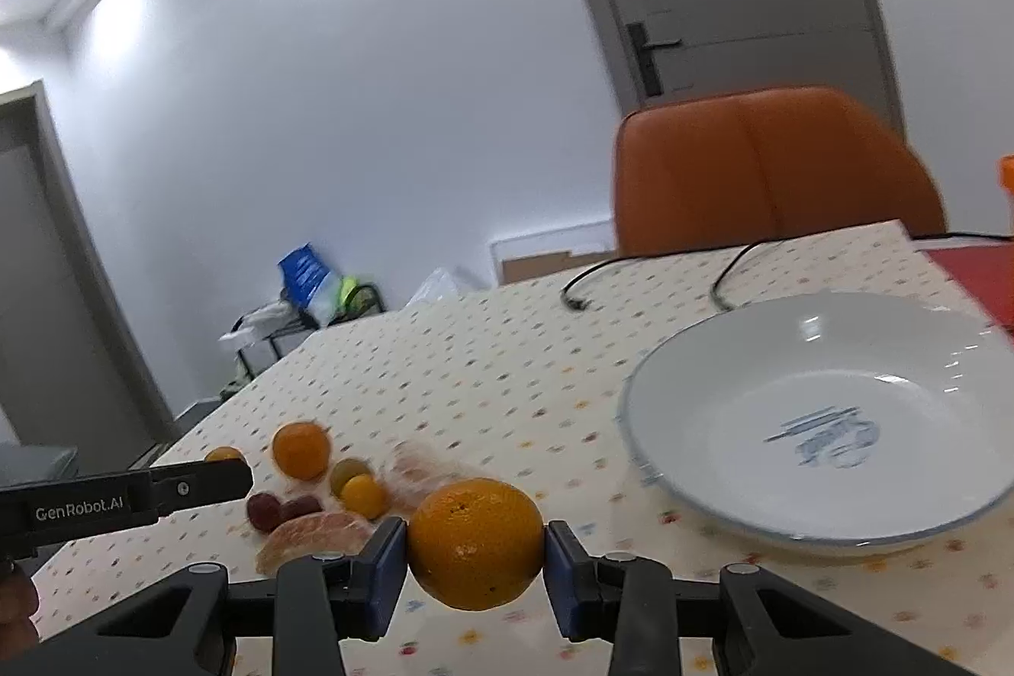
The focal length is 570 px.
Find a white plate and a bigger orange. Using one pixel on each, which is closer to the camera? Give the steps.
White plate: at (854, 423), depth ≈ 23.9 cm
Bigger orange: at (477, 532), depth ≈ 12.0 cm
Comparison: 12.0 < 23.9
Closer to the camera: bigger orange
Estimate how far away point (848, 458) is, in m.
0.22
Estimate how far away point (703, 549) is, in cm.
21.5
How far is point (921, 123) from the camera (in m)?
1.08
